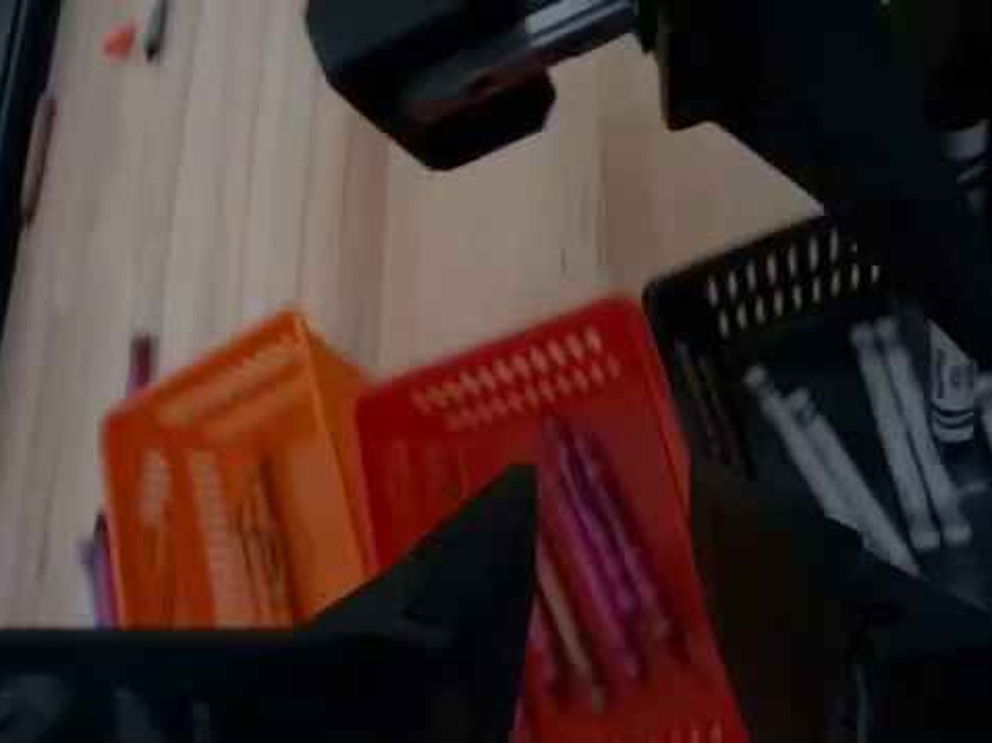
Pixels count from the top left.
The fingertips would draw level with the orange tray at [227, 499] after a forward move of 18.0 cm.
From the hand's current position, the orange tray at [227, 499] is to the left.
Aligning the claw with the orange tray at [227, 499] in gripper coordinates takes 16.9 cm to the left and 10.5 cm down.
